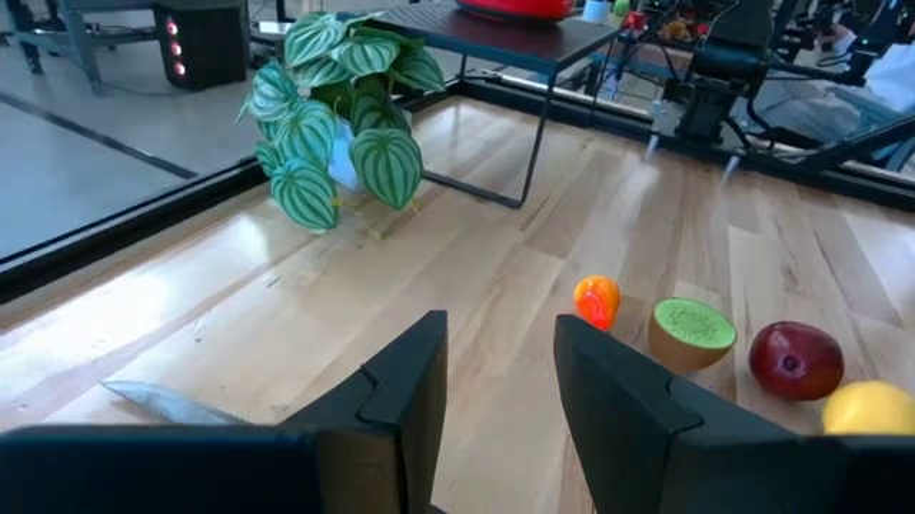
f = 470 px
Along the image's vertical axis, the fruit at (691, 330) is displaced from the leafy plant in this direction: down.
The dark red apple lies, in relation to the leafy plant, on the right side of it in the image.
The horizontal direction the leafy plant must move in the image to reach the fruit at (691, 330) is right.
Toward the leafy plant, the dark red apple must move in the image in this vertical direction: up.
